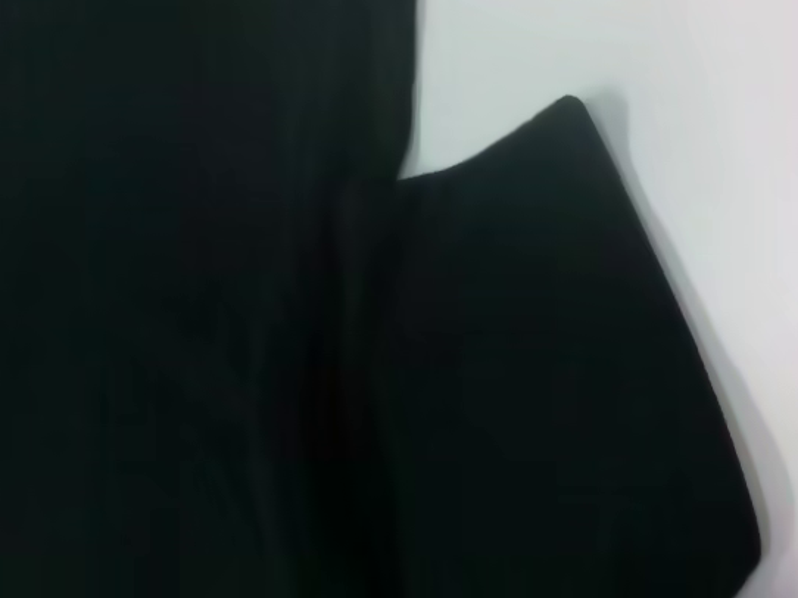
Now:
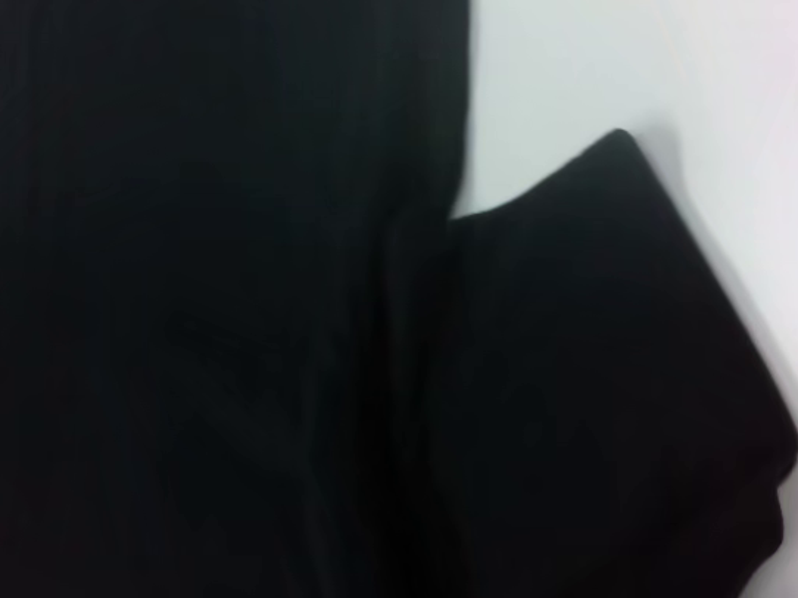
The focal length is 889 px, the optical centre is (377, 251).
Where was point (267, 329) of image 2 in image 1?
[226, 291]
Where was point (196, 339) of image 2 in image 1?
[158, 301]
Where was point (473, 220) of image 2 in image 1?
[421, 184]
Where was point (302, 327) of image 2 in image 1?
[260, 290]
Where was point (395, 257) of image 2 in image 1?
[351, 220]
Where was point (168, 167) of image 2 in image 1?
[134, 130]
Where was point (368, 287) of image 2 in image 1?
[325, 251]
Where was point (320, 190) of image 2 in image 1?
[280, 154]
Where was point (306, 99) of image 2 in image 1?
[269, 63]
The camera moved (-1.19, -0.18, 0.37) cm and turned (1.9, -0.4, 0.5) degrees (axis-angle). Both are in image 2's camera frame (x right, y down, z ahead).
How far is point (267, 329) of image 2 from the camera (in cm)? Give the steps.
In image 1: (226, 291)
Lens distortion: small
With the camera's turn undone = (226, 291) rotated by (-1.9, 0.4, -0.5) degrees = (233, 322)
Disparity in x = 233 - 267 = -34 px
Pixels from centre = 233 - 377 = -144 px
Depth = (focal length · move right - pixels from centre · move ahead) / disparity = (889 · (-1.19) - (-144) · 0.37) / (-34) = (-1057.91 - (-53.28)) / (-34) = -1004.63 / (-34) = 29.5 cm
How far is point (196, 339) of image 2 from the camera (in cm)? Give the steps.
In image 1: (158, 301)
Lens distortion: small
With the camera's turn undone = (158, 301) rotated by (-1.9, 0.4, -0.5) degrees = (165, 332)
Disparity in x = 165 - 196 = -31 px
Pixels from centre = 165 - 377 = -212 px
Depth = (focal length · move right - pixels from centre · move ahead) / disparity = (889 · (-1.19) - (-212) · 0.37) / (-31) = (-1057.91 - (-78.44)) / (-31) = -979.47 / (-31) = 31.6 cm
